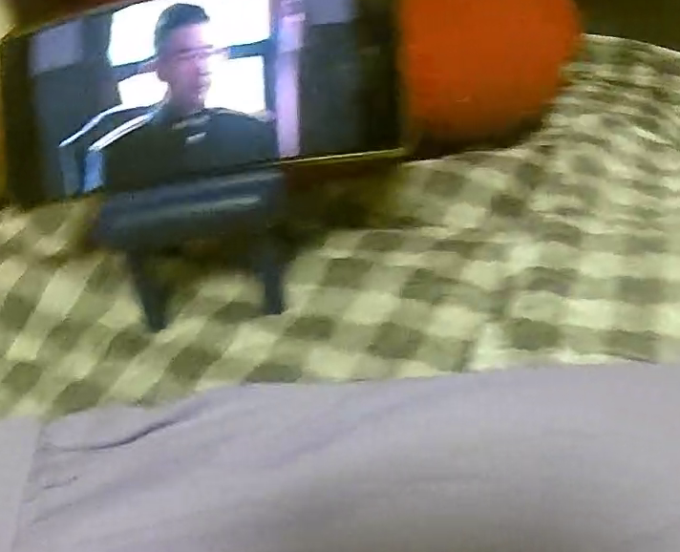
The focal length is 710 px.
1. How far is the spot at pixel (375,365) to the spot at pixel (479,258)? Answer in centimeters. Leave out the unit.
6.9
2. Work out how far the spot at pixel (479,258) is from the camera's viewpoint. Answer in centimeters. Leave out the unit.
29.4
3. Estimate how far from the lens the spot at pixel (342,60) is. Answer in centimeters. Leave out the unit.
26.7
